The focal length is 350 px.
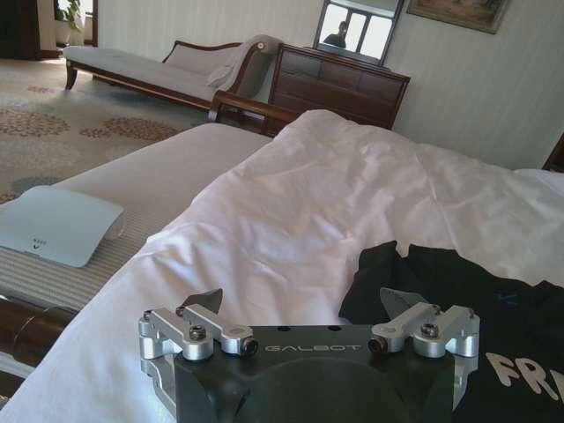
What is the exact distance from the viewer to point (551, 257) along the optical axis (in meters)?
0.723

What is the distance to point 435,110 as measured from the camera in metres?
3.358

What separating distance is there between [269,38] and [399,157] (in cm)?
212.0

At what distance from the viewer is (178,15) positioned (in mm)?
3491

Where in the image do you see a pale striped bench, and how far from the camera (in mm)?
(133, 189), 925 mm

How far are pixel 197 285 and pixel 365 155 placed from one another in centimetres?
90.6

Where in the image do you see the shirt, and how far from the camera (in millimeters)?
(511, 328), 475 millimeters

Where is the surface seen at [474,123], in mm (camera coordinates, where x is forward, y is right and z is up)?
(3332, 1848, 888)

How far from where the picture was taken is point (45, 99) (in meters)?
2.852

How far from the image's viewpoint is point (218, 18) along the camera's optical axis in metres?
3.427

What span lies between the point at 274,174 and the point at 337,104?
8.407 ft

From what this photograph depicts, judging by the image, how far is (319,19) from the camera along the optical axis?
127.66 inches

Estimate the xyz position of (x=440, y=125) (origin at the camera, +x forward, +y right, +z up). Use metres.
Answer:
(3.403, 1.546, 0.888)

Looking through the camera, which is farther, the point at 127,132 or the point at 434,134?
the point at 434,134

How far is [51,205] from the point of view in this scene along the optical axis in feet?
2.241

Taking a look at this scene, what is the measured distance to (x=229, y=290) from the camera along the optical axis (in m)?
0.397

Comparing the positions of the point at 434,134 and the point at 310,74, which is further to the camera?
the point at 434,134

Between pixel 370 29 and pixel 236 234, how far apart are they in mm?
3331

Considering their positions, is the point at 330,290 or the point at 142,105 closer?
the point at 330,290
